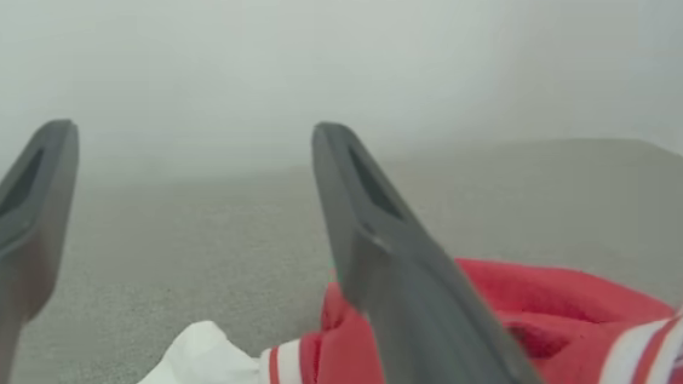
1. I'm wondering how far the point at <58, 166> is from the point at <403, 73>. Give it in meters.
0.63m
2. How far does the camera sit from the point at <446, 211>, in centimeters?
48cm
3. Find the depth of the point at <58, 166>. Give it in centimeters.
9cm
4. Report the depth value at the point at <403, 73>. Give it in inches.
27in
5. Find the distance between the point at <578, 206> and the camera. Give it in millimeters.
540mm
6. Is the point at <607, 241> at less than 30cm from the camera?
No
